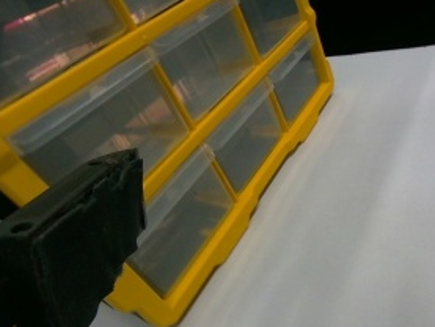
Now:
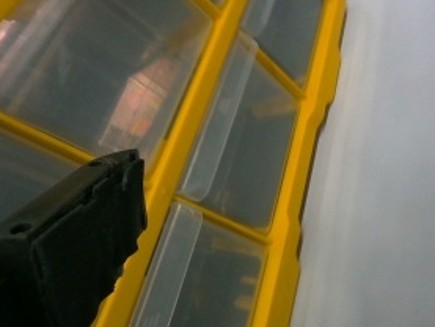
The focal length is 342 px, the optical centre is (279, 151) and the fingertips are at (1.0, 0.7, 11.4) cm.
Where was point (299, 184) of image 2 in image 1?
[265, 178]
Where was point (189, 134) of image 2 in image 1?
[222, 115]
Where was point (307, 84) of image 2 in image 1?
[292, 124]
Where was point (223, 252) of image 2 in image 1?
[202, 202]
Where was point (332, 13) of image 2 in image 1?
[321, 92]
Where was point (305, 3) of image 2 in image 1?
[307, 80]
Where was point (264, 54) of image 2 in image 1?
[274, 95]
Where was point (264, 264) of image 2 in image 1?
[228, 213]
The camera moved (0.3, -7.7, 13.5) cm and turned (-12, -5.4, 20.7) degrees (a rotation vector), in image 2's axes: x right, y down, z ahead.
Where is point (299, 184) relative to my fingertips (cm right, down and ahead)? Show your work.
In image 1: (265, 178)
Lens distortion: small
Without the rotation = (265, 178) rotated by (12, 5.4, -20.7) degrees = (294, 105)
Disparity in y = 105 - 184 = -79 px
Pixels from centre = 105 - 151 = -46 px
Depth = (focal length × move down - pixels from centre × move ahead) / disparity = (342 × (-7.7) - (-46) × 13.5) / (-79) = (-2633.4 - (-621)) / (-79) = -2012.4 / (-79) = 25.5 cm
Right of the camera = (x - centre x) × depth / focal length = (299 - 279) × 25.5 / 342 = 1.5 cm
Down from the camera = (y - centre y) × depth / focal length = (184 - 151) × 25.5 / 342 = 2.5 cm
Offset = (right, down, depth) - fingertips = (1.5, 2.5, 25.5) - (1.0, 0.7, 11.4) = (0.5, 1.8, 14.1) cm
Between the fingers? no
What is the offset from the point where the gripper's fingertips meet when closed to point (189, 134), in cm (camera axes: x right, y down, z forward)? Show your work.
In image 1: (222, 115)
Lens distortion: small
Without the rotation = (222, 115) rotated by (12, 5.4, -20.7) degrees = (230, 60)
Disparity in y = 60 - 134 = -74 px
Pixels from centre = 60 - 151 = -91 px
Depth = (focal length × move down - pixels from centre × move ahead) / disparity = (342 × (-7.7) - (-91) × 13.5) / (-74) = (-2633.4 - (-1228.5)) / (-74) = -1404.9 / (-74) = 19.0 cm
Right of the camera = (x - centre x) × depth / focal length = (189 - 279) × 19.0 / 342 = -5.0 cm
Down from the camera = (y - centre y) × depth / focal length = (134 - 151) × 19.0 / 342 = -0.9 cm
Offset = (right, down, depth) - fingertips = (-5.0, -0.9, 19.0) - (1.0, 0.7, 11.4) = (-6.0, -1.6, 7.6) cm
Between the fingers? no
